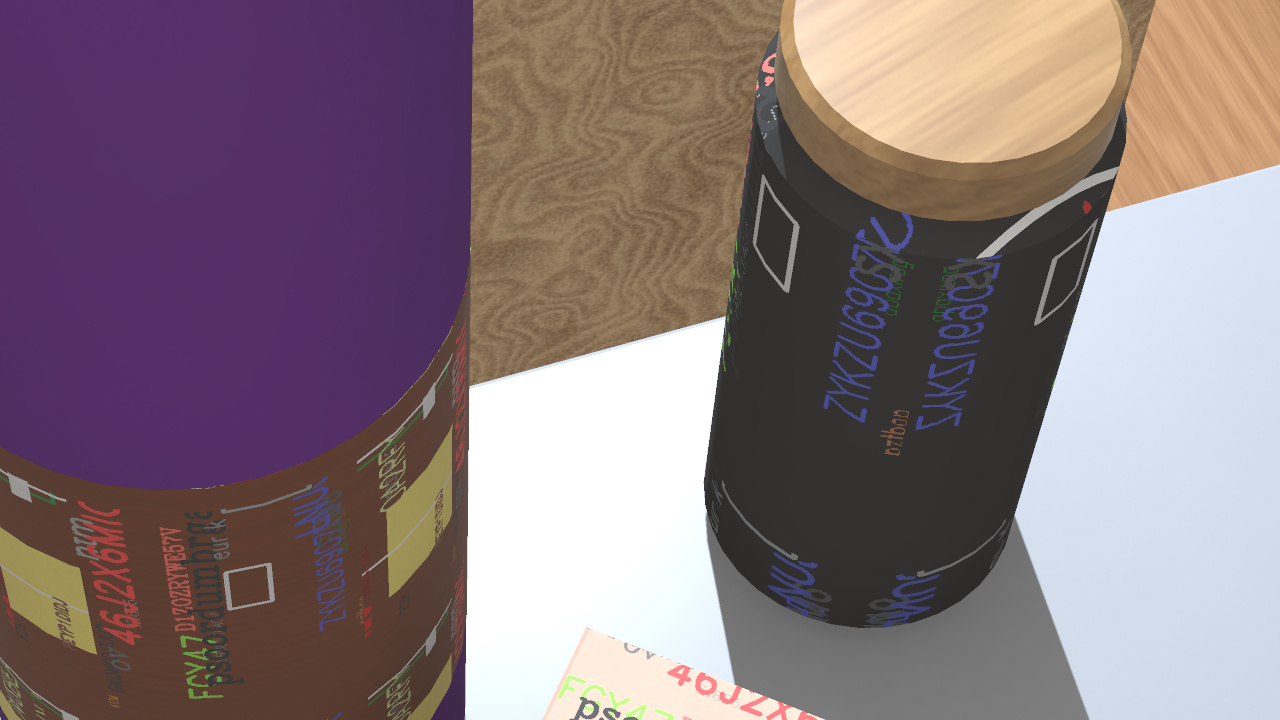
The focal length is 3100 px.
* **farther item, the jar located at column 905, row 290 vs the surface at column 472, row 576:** surface at column 472, row 576
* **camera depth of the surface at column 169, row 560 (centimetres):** 46.5
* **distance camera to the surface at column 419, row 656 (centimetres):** 53.2
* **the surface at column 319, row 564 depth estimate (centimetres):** 47.8
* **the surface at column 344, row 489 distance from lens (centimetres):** 46.4
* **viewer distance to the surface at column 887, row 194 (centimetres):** 50.0
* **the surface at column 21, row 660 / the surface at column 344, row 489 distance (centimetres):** 8.3
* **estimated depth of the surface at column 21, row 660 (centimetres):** 51.4
